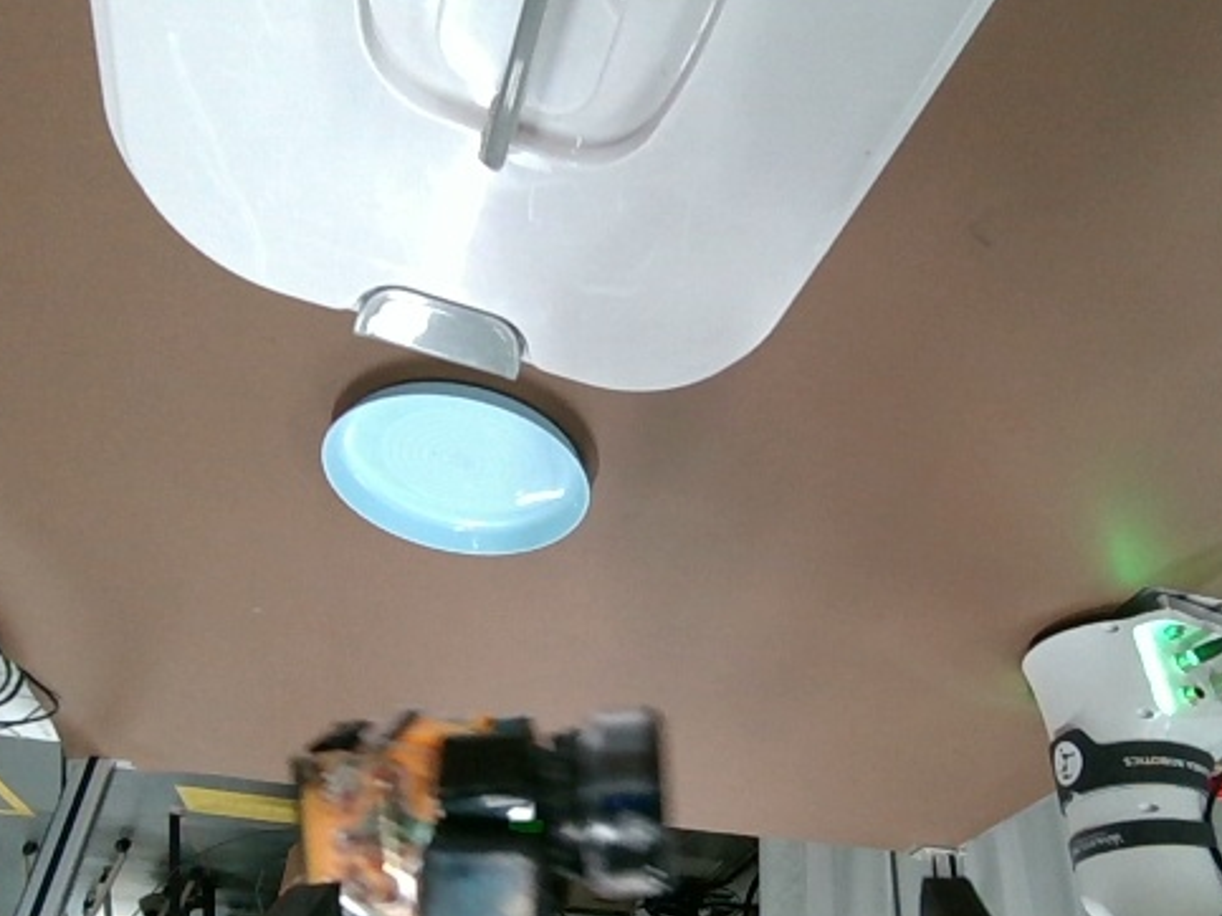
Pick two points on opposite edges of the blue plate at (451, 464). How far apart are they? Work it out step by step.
Real size ≈ 18.5 cm
Edges: (325, 468), (583, 468)
Apparent size = 583 - 325 = 258 px
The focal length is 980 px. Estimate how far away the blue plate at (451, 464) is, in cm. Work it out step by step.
Distance from the camera = focal length × real size / apparent size = 980 × 18.5 / 258 = 70.3 cm
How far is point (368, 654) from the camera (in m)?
0.978
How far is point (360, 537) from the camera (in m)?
0.802
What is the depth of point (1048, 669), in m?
0.864
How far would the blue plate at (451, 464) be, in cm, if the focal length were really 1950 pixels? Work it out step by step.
Distance from the camera = focal length × real size / apparent size = 1950 × 18.5 / 258 = 139.8 cm
